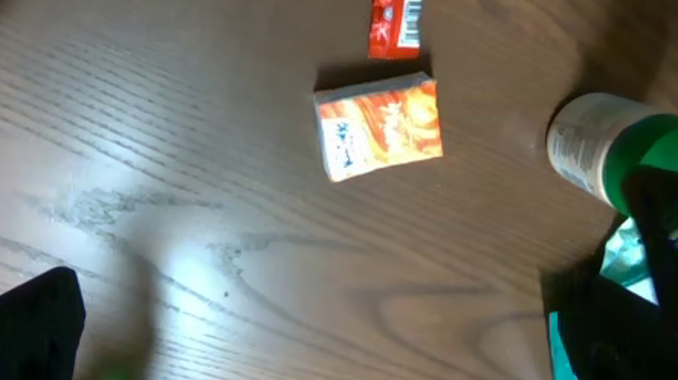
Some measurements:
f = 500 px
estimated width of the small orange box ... 5 cm
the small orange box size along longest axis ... 7 cm
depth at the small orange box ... 29 cm
